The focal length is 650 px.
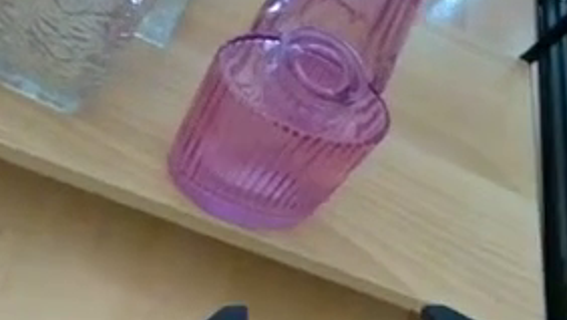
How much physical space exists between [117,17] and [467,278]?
20.2 cm

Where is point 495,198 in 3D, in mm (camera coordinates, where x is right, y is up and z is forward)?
(112, -21, 347)

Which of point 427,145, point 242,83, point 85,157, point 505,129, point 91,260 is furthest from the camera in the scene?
point 505,129

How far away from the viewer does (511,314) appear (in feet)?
1.01

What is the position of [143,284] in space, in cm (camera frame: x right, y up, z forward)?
(-6.3, -5.6, 28.9)

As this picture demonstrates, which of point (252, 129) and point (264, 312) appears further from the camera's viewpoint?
point (264, 312)

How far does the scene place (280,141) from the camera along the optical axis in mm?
229

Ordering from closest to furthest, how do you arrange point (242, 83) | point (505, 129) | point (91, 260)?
1. point (242, 83)
2. point (91, 260)
3. point (505, 129)

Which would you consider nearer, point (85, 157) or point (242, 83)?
point (242, 83)

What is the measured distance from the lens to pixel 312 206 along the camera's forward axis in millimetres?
267

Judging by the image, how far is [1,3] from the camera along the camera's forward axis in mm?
214

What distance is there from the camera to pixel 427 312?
102 millimetres

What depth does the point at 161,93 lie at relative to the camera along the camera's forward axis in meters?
0.29

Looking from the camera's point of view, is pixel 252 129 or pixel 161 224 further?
pixel 161 224

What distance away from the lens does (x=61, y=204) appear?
0.966ft

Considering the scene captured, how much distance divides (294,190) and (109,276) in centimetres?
9.7

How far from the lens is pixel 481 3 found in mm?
539

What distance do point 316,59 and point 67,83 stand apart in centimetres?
9.3

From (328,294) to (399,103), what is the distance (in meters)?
0.11

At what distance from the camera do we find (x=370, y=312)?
33.2 centimetres

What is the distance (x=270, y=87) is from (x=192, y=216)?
7.2cm

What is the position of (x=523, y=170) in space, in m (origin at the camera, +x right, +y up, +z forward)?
(0.134, -0.006, 0.368)

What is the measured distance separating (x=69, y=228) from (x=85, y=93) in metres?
0.07
